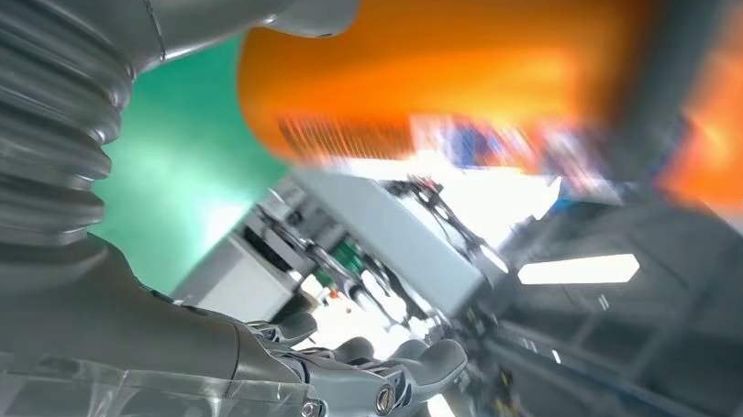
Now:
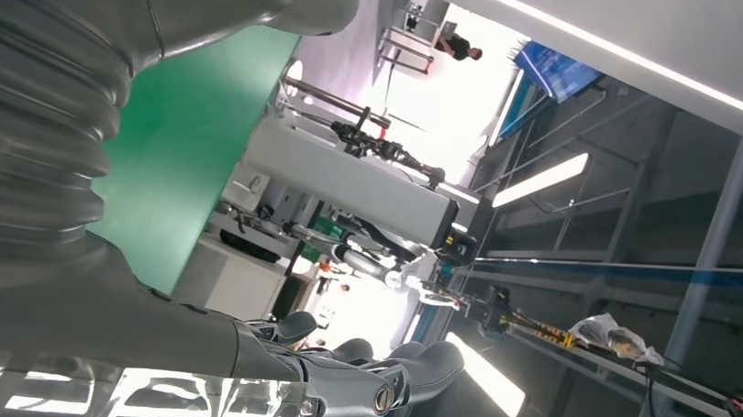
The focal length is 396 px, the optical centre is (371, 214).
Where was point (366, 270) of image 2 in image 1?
[373, 315]
